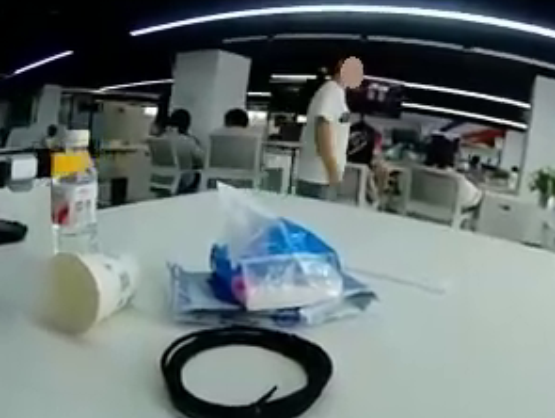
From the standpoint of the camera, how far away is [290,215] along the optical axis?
81.7 centimetres

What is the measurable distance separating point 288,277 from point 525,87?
6.178 m

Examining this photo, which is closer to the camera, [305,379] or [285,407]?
[285,407]

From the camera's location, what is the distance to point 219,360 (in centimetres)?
28.3

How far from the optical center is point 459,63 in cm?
531.0

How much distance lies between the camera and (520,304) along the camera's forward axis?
0.451m

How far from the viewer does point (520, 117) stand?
507.9cm

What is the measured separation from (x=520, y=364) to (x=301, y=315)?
215 mm

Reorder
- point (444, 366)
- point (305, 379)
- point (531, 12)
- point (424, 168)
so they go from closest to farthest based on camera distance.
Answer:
1. point (305, 379)
2. point (444, 366)
3. point (424, 168)
4. point (531, 12)

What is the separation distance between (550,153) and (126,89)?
20.563ft

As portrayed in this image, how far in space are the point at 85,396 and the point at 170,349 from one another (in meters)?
0.077

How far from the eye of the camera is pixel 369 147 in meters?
2.754

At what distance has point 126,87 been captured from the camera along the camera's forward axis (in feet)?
18.785

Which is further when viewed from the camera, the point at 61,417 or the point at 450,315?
the point at 450,315

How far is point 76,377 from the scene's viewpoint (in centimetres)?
24.1

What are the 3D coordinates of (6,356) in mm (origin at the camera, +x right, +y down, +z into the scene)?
(-221, 103, 248)

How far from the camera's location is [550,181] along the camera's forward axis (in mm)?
2948

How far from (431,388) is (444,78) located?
19.897ft

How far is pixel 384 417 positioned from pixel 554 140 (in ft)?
19.360

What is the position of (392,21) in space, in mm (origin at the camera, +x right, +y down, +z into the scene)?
(1399, -2518, 4671)

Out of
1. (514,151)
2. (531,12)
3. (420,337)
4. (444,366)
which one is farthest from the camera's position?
(514,151)

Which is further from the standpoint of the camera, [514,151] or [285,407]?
[514,151]

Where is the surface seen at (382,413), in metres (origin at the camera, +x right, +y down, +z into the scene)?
(0.069, 0.135, 0.233)
